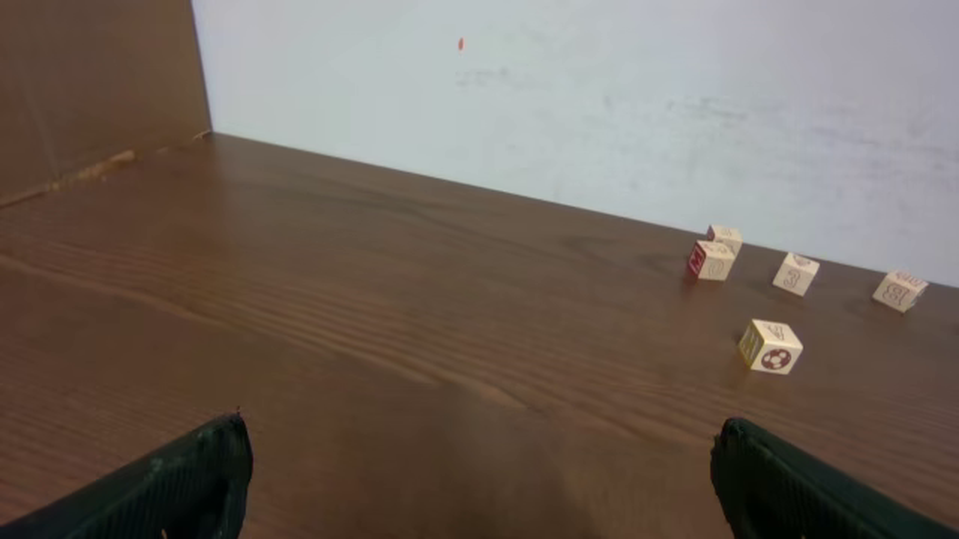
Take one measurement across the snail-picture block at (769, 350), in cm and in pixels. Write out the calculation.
True size: about 3.8 cm
Edges: (766, 370), (775, 323)
Size in the image = sqrt((775 - 766)^2 + (370 - 323)^2) = 48 px
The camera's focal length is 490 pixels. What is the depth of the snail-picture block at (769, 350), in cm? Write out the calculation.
Distance from the camera = focal length * true size / size in the image = 490 * 3.8 / 48 = 38.8 cm
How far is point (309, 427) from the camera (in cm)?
29.4
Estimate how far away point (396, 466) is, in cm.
27.8
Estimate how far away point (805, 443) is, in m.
0.329
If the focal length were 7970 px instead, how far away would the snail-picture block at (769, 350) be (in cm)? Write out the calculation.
Distance from the camera = focal length * true size / size in the image = 7970 * 3.8 / 48 = 631.0 cm
